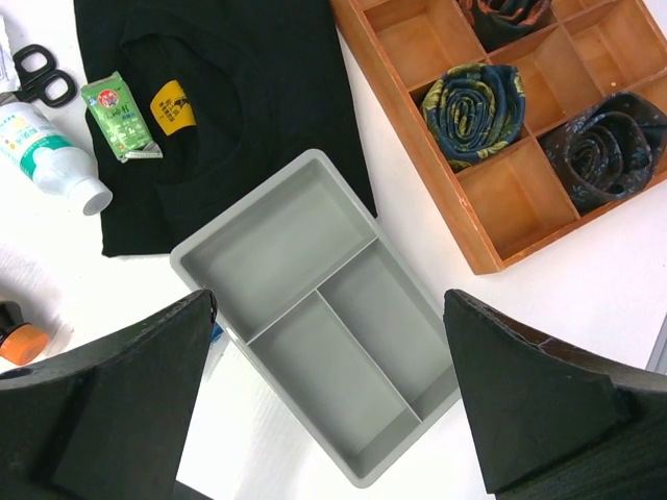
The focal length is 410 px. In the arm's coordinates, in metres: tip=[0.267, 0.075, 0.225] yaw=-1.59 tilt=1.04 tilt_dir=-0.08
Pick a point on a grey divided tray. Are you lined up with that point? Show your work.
Grey divided tray: pixel (325, 307)
Where the gripper would land if lowered straight down: (306, 304)
Error right in the picture ~ 0.017 m
Error up in the picture ~ -0.002 m
Picture right, in the arm's axes = (cos(yaw), sin(yaw)) = (cos(-1.59), sin(-1.59)) = (-0.019, -1.000)
Picture up, in the arm's axes = (-sin(yaw), cos(yaw)) = (1.000, -0.019)
Move = error right * picture right + error up * picture up = 0.017 * (-0.019, -1.000) + (-0.002) * (1.000, -0.019) = (-0.002, -0.017) m
Goal = tip + move = (0.267, 0.075) + (-0.002, -0.017) = (0.265, 0.058) m
Distance to move = sqrt((-0.002)**2 + (-0.017)**2) = 0.017 m
Lined up (within 0.02 m)? 0.017 < 0.02, so yes
